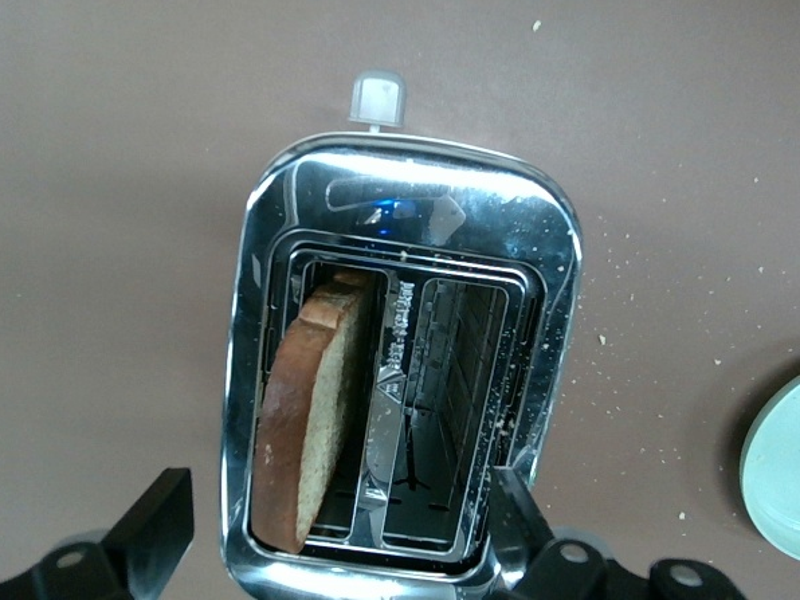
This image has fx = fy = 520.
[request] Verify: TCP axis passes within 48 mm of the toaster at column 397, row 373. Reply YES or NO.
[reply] YES
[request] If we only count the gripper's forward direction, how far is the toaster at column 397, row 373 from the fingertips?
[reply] 7.0 cm from the fingertips.
